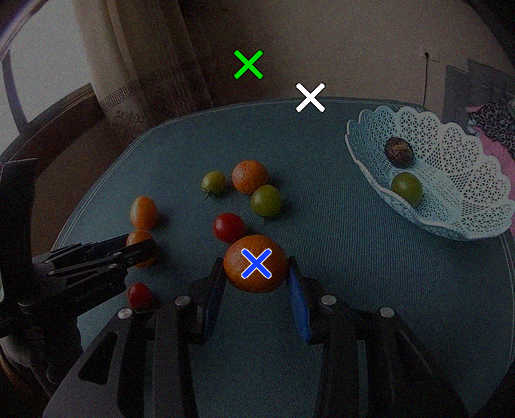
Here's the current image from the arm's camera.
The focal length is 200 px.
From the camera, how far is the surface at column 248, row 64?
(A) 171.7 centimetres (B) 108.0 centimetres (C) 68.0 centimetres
B
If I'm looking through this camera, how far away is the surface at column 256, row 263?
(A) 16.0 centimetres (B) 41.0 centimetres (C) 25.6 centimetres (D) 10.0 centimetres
D
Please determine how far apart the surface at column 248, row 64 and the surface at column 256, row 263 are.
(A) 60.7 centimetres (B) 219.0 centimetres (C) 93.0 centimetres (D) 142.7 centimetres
D
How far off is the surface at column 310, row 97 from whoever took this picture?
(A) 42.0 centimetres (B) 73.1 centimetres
A
